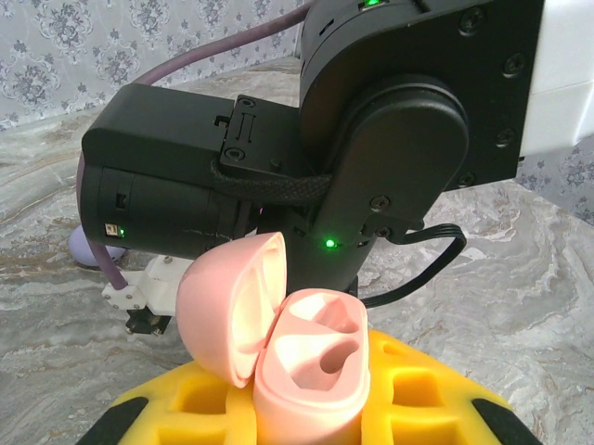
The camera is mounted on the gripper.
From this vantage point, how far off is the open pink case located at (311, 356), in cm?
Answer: around 7.2 cm
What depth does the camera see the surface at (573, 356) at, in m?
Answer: around 0.379 m
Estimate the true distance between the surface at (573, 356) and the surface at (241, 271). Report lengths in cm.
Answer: around 45.6 cm
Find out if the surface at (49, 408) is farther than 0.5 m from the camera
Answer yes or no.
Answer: no
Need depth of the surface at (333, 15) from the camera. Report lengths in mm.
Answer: around 103 mm
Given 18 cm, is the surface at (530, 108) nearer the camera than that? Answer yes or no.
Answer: yes
